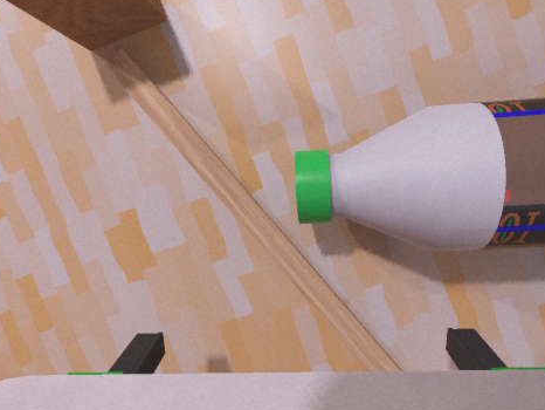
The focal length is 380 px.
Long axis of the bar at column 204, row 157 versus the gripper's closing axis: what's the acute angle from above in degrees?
50 deg
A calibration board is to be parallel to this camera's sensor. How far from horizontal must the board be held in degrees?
8 deg
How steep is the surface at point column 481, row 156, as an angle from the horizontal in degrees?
14 deg
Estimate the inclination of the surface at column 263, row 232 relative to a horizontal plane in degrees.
0 deg
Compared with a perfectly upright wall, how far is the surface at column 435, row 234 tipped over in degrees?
38 deg
